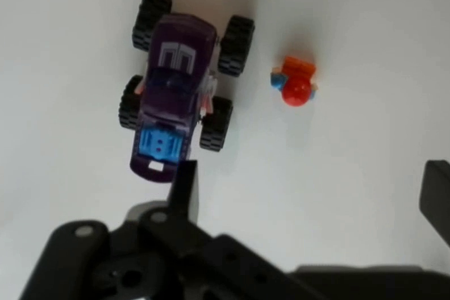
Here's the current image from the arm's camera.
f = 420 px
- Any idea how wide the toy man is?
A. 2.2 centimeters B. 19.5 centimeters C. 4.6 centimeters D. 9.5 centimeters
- A
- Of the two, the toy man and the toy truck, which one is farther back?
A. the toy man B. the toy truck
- A
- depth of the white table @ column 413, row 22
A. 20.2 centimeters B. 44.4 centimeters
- A
